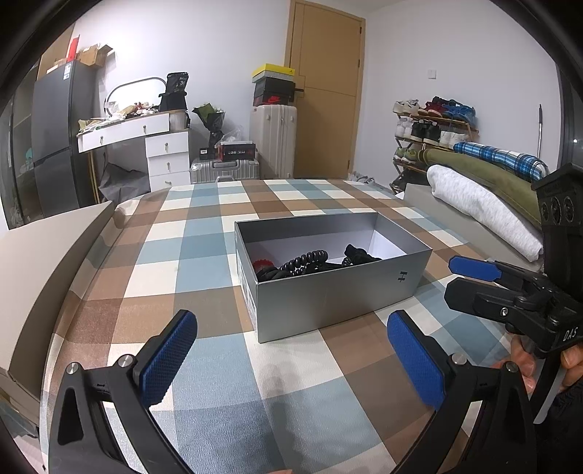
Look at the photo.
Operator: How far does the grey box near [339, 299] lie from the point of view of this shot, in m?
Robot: 0.17m.
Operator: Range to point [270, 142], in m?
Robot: 1.54m.
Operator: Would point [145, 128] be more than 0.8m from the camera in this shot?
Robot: Yep.
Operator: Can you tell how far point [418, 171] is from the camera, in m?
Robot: 1.40m.
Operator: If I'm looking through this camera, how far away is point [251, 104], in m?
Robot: 1.71m.
